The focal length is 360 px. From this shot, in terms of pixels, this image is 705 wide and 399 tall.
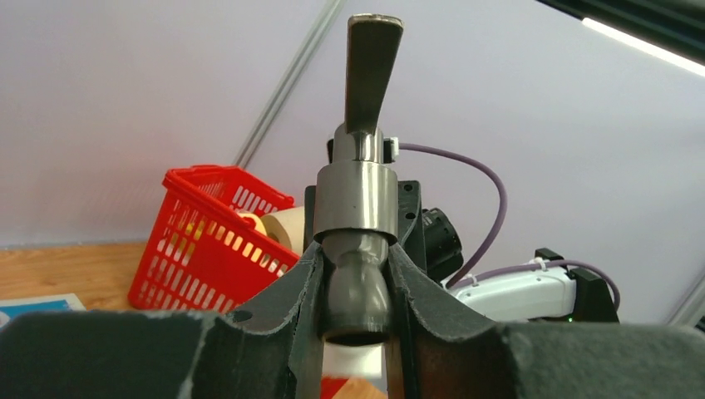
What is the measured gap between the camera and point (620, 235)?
75.1 cm

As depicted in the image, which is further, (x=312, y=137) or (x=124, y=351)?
(x=312, y=137)

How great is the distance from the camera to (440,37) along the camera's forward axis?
2.845 feet

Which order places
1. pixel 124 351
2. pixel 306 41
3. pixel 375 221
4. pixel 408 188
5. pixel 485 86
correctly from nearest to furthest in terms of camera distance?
1. pixel 124 351
2. pixel 375 221
3. pixel 408 188
4. pixel 485 86
5. pixel 306 41

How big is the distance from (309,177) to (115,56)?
1.587 feet

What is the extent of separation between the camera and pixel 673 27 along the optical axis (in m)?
2.27

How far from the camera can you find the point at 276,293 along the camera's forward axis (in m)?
0.09

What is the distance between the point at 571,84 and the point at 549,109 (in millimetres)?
70

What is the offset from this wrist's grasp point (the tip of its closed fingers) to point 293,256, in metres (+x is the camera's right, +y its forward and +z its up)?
(-0.098, 0.392, -0.063)

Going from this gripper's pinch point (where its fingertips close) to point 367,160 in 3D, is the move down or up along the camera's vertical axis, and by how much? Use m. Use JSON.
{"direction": "up", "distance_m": 0.032}

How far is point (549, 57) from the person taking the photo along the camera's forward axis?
80.2cm

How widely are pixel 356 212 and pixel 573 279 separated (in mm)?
408

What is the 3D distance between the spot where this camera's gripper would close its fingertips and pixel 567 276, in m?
0.38

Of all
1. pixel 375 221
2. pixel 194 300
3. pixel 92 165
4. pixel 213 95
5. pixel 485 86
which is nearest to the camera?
pixel 375 221

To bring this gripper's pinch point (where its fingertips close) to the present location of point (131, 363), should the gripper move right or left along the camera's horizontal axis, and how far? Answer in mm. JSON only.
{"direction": "left", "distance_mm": 19}

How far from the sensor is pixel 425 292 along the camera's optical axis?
9.3 centimetres

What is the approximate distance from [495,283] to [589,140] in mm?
548

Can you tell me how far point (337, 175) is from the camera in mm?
120

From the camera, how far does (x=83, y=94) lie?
1.813 feet

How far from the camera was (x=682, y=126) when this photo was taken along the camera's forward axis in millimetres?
731

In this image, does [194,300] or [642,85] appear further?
[642,85]

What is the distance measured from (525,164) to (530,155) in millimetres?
21

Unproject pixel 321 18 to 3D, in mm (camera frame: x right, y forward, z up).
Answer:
(-98, 931, 480)

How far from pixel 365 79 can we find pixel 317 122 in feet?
2.82

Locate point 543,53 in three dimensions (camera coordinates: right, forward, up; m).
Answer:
(0.417, 0.806, 0.338)

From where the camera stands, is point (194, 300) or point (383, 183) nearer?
point (383, 183)

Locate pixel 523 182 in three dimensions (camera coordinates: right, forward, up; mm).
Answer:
(370, 805, 46)
